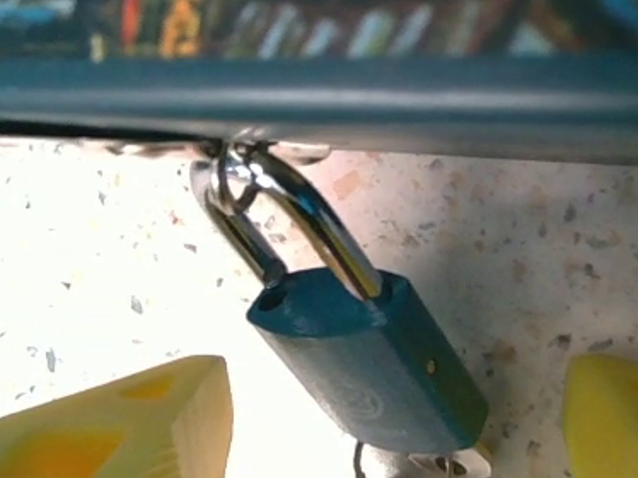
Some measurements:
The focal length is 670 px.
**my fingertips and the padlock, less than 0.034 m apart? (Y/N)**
Y

